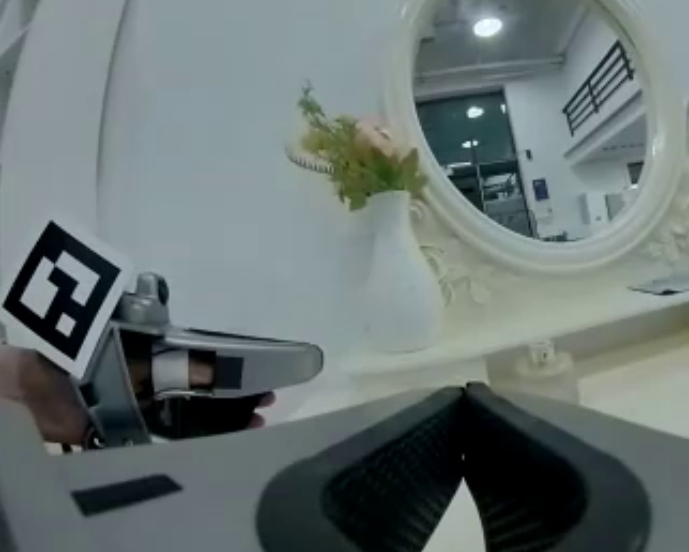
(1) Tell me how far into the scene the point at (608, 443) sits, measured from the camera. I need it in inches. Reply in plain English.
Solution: In camera coordinates, the point at (608, 443) has a depth of 2.1 inches.
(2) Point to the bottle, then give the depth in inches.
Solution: (538, 358), 11.2 inches
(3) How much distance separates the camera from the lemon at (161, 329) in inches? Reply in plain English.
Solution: This photo doesn't show any lemon.
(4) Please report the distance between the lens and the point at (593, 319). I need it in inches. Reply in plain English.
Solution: Seen from the camera, the point at (593, 319) lies at a depth of 12.4 inches.
